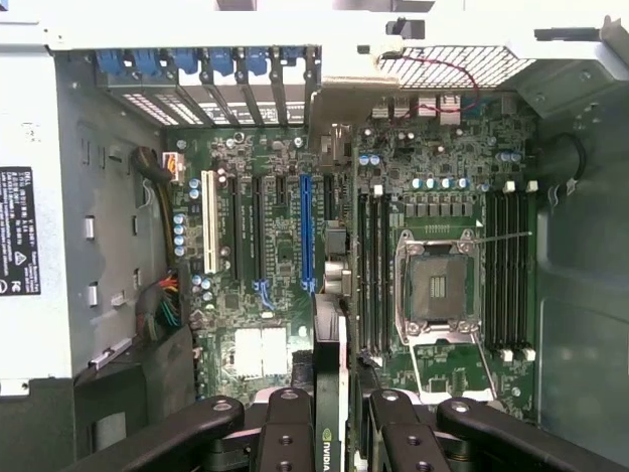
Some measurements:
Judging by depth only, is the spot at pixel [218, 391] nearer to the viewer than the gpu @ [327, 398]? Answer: No.
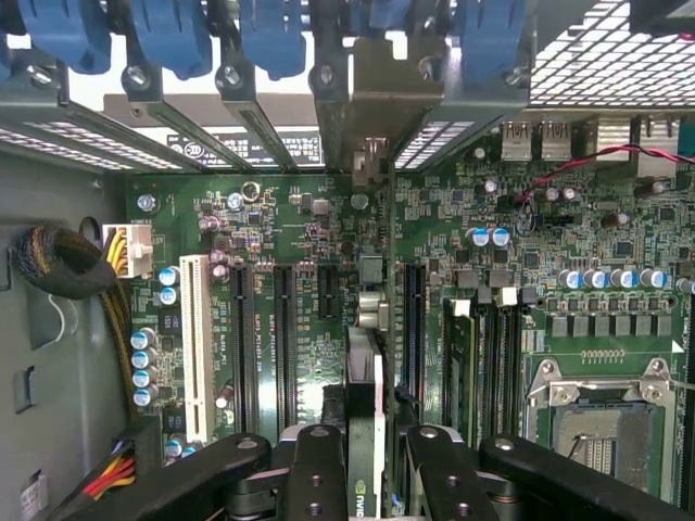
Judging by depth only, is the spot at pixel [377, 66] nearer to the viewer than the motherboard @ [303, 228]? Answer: Yes.
